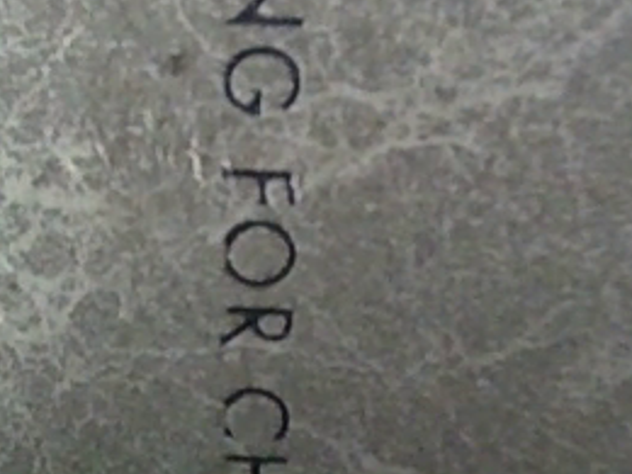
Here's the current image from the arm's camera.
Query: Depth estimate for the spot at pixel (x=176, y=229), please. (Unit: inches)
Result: It's about 2.3 in away.
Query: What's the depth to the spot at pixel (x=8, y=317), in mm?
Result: The camera is 60 mm from the spot at pixel (x=8, y=317).
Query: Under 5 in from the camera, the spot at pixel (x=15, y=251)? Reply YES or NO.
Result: YES
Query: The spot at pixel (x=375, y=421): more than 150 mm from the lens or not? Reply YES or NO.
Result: NO
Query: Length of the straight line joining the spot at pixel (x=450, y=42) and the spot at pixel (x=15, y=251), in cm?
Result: Roughly 3.0 cm.
